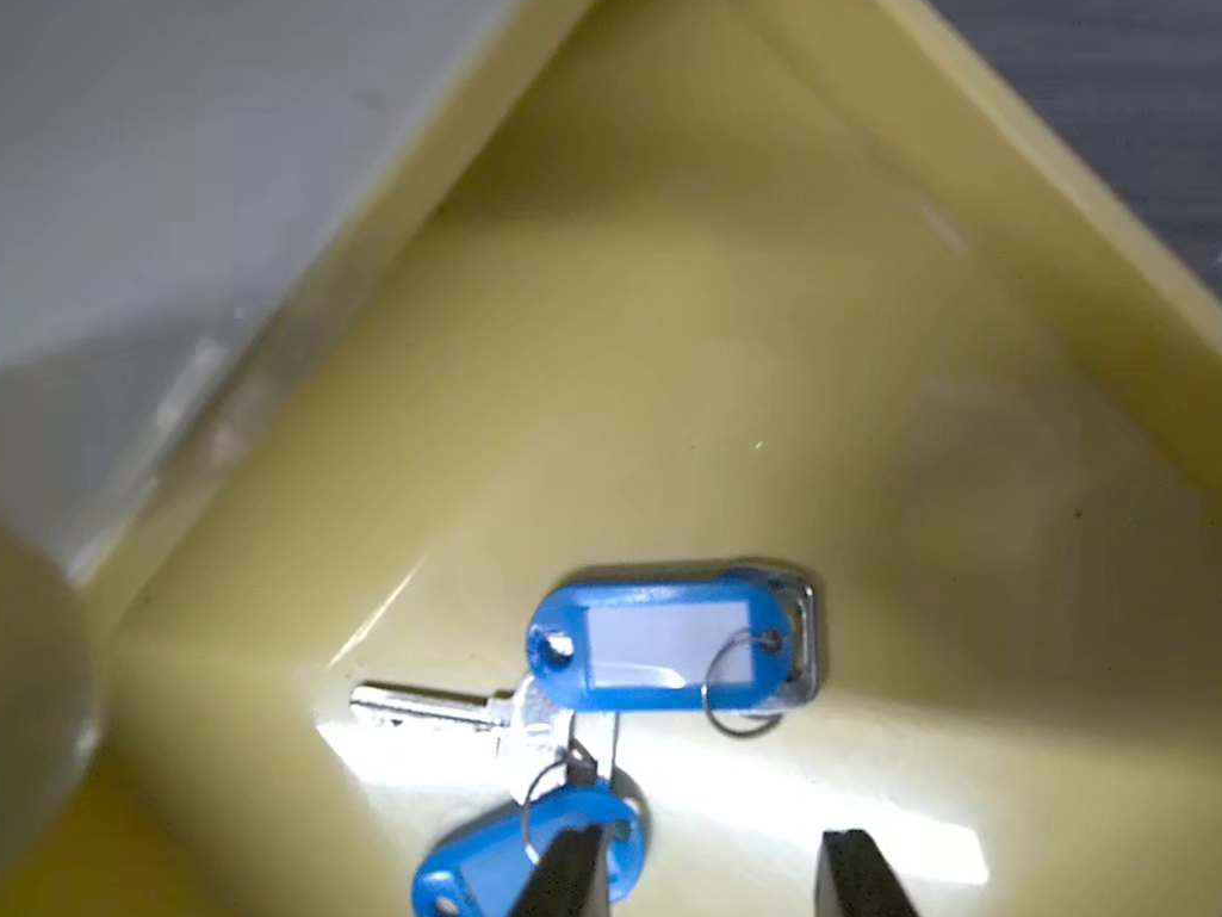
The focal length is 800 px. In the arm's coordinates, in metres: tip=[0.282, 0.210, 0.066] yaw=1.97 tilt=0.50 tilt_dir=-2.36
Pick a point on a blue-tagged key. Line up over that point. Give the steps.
Blue-tagged key: at (637, 644)
Spot straight below the gripper: (792, 710)
Offset right in the image: about -0.027 m
Offset up in the image: about 0.010 m
Image right, in the arm's axes = (cos(yaw), sin(yaw)) = (cos(1.97), sin(1.97)) = (-0.389, 0.921)
Image up, in the arm's axes = (-sin(yaw), cos(yaw)) = (-0.921, -0.389)
Move = offset right * image right + offset up * image up = -0.027 * (-0.389, 0.921) + 0.010 * (-0.921, -0.389) = (0.001, -0.029) m
Goal = tip + move = (0.282, 0.210) + (0.001, -0.029) = (0.283, 0.181) m
Distance to move = sqrt(0.001^2 + (-0.029)^2) = 0.029 m
Lined up before moving (within 0.02 m)? 0.029 >= 0.02, so no
